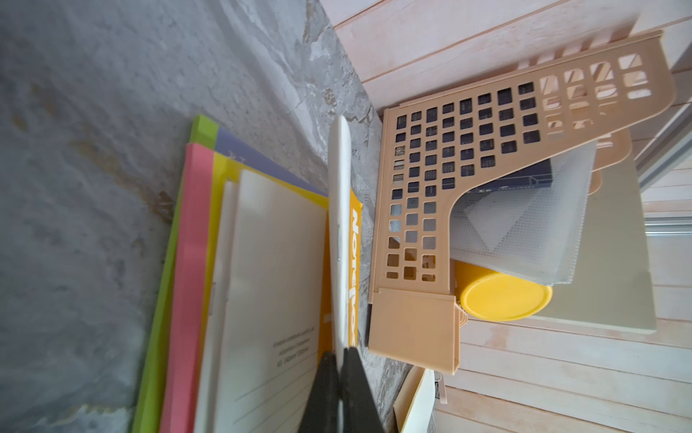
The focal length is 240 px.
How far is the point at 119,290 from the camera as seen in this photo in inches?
3.60

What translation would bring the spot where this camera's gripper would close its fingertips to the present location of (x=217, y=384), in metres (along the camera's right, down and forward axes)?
(-0.046, 0.007, -0.004)

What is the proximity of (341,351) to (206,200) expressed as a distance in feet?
0.258

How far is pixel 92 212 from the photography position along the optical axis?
8.6 centimetres

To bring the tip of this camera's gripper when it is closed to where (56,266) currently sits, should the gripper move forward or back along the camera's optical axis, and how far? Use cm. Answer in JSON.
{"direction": "back", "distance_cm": 1.7}

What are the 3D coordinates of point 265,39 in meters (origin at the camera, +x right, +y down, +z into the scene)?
(-0.050, -0.114, 0.162)

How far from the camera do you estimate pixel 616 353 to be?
1.931 feet

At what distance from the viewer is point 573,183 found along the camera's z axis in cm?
24.3

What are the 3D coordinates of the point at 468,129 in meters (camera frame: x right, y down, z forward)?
(0.158, -0.106, 0.298)

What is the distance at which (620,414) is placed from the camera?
1.837 feet

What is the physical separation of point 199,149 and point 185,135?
0.074 feet

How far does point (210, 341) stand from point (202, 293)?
0.018 m

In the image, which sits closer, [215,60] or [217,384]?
[217,384]

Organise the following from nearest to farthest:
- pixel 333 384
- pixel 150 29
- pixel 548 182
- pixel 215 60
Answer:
pixel 333 384 < pixel 150 29 < pixel 215 60 < pixel 548 182

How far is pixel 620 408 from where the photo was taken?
1.845ft

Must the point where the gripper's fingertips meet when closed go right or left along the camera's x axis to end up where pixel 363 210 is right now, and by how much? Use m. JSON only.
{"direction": "right", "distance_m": 0.028}

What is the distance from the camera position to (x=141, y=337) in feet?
0.317

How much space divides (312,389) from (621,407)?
0.899 m

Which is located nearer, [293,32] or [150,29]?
[150,29]

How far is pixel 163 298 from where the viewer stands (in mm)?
98

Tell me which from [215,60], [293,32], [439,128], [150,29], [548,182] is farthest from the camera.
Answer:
[439,128]

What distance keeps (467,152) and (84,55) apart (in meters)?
0.321

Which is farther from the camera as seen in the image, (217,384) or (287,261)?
(287,261)

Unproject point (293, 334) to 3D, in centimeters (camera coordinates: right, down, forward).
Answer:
(-2.3, 5.4, 12.4)

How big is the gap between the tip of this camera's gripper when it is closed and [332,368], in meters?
0.014

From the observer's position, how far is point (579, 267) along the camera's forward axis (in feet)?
1.127

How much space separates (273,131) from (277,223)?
7.6 cm
